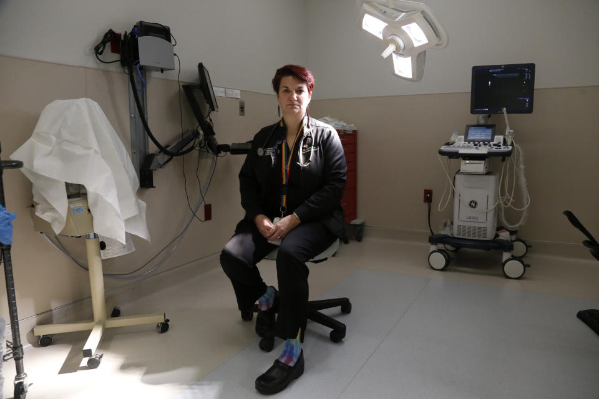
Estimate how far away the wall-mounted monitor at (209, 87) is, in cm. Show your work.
Edges: (199, 62), (213, 111)
Actual size: about 32.2 cm
Size in pixels = sqrt((213 - 199)^2 + (111 - 62)^2) = 51 px
Focal length: about 440 px
Distance = focal length * actual size / size in pixels = 440 * 32.2 / 51 = 277.8 cm
